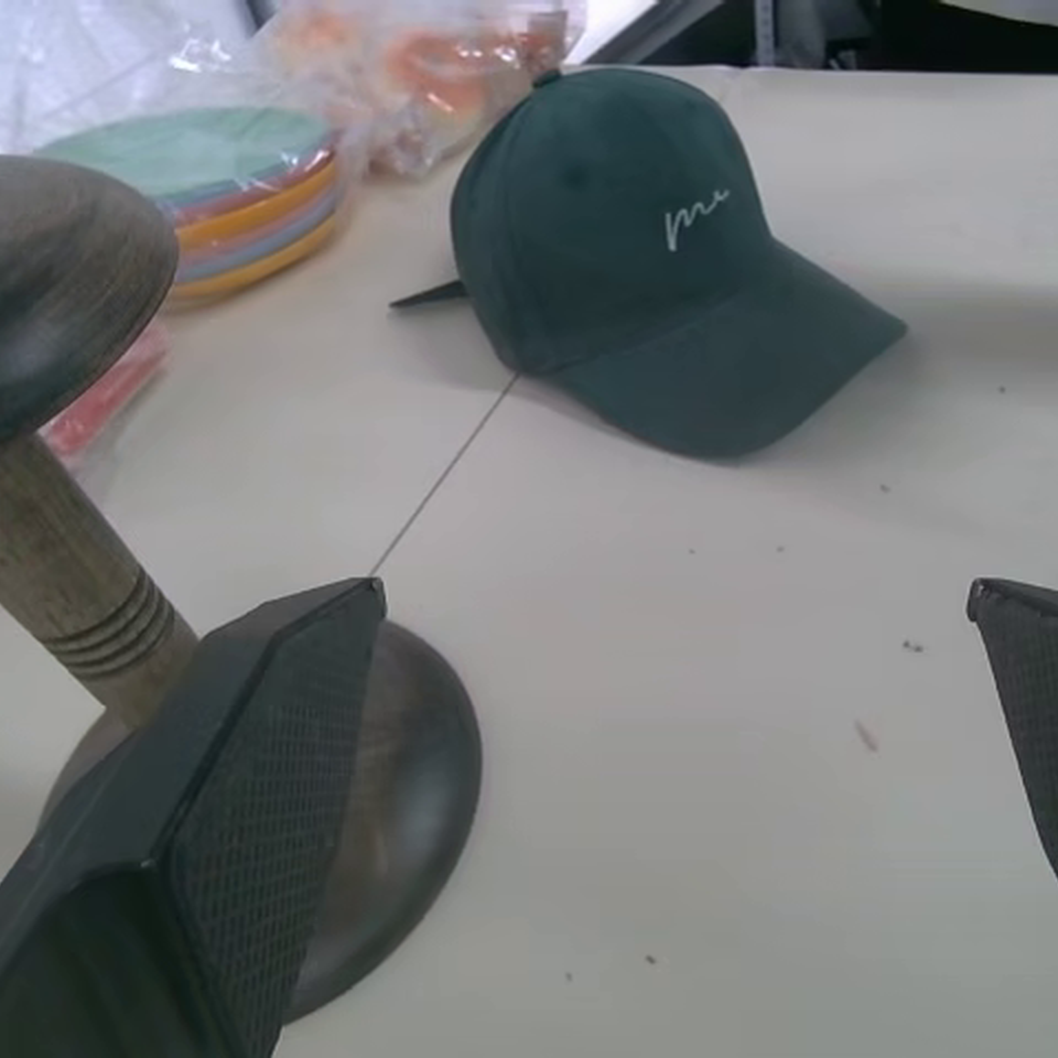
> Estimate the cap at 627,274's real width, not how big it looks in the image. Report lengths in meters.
about 0.207 m
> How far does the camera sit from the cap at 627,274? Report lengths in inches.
about 16.1 in
